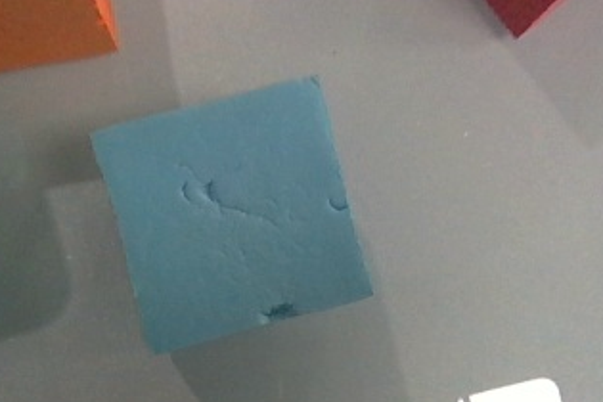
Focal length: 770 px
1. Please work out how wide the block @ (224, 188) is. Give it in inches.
2.2 inches
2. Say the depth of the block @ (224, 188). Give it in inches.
7.4 inches
